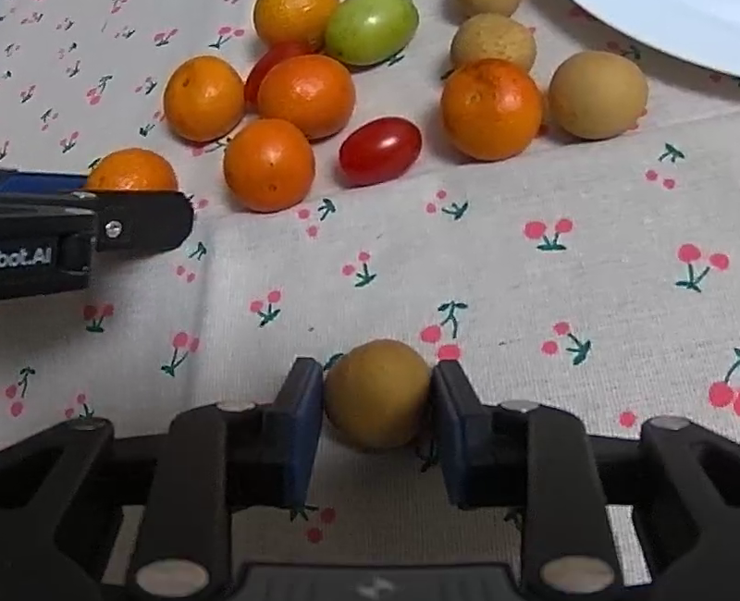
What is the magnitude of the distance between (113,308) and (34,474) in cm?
15.3

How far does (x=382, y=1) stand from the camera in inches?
9.42

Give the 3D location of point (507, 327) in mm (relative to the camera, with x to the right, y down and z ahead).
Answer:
(37, 8, 182)

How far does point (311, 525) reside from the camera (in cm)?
17.1

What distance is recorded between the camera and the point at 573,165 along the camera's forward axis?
20.0cm

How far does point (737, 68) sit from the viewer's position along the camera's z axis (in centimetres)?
18.4

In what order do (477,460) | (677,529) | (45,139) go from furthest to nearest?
1. (45,139)
2. (477,460)
3. (677,529)

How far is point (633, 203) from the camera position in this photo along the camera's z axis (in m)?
0.187

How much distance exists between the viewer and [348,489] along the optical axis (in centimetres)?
17.2

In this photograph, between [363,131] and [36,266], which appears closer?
[36,266]

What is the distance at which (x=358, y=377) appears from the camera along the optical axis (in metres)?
0.146

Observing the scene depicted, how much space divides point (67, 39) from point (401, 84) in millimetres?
220

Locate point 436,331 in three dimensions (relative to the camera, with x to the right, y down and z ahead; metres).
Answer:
(0.018, 0.009, 0.188)

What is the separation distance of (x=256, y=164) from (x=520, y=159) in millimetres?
83

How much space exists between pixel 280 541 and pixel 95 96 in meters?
0.233

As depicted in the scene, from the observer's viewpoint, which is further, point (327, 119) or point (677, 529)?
point (327, 119)

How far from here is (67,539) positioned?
6.9cm

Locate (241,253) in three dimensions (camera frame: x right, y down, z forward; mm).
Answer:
(-42, -15, 222)

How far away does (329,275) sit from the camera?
209 millimetres

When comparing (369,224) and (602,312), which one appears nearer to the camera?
(602,312)

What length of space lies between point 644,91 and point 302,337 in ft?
0.415

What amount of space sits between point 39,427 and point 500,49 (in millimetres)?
200

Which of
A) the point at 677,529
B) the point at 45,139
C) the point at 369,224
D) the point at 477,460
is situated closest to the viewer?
the point at 677,529
